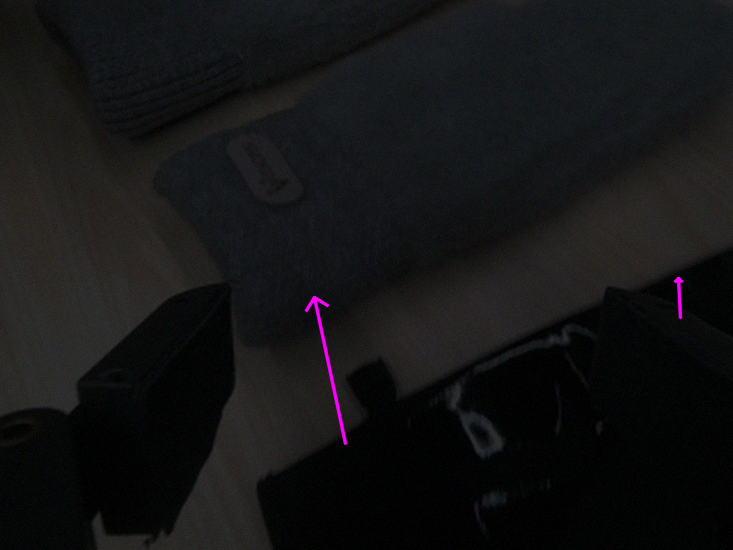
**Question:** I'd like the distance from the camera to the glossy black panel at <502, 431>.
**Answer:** Roughly 148 millimetres from the viewpoint.

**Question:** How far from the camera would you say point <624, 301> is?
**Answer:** Point <624, 301> sits about 86 millimetres away.

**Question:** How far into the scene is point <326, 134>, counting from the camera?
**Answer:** Roughly 180 millimetres from the viewpoint.

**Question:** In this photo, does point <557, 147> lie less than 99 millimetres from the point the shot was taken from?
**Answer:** no

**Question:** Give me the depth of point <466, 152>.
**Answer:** I'd say 166 millimetres.

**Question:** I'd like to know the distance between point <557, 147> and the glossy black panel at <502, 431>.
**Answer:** approx 96 millimetres

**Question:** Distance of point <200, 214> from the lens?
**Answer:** 157 millimetres.

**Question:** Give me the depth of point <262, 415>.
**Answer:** 162 millimetres or so.

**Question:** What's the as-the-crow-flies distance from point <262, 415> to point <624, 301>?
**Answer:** Somewhere around 117 millimetres.

